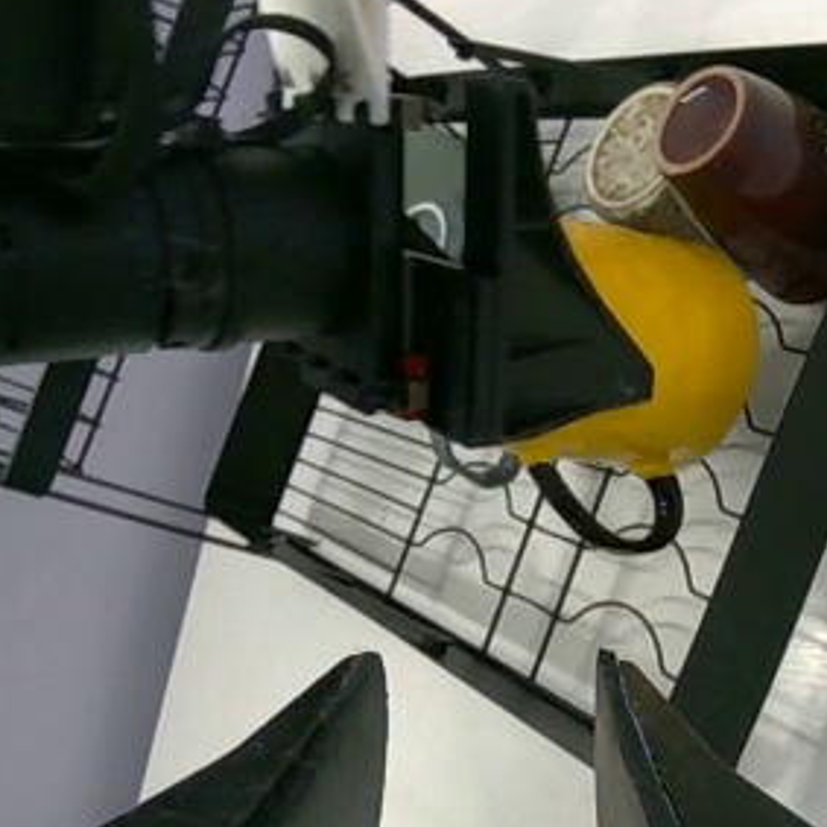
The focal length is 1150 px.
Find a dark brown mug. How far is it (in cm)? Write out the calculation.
Pixel: (778, 182)
Endpoints: (722, 243), (809, 104)
Span in the image = sqrt((809 - 722)**2 + (243 - 104)**2) = 164 px
Physical span ~ 5.7 cm
Depth = focal length * physical span / span in the image = 1150 * 5.7 / 164 = 40.0 cm
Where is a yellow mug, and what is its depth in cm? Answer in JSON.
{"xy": [682, 299], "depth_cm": 40.5}
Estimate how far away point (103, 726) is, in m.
0.844
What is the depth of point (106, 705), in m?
0.845
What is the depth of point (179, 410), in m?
0.871
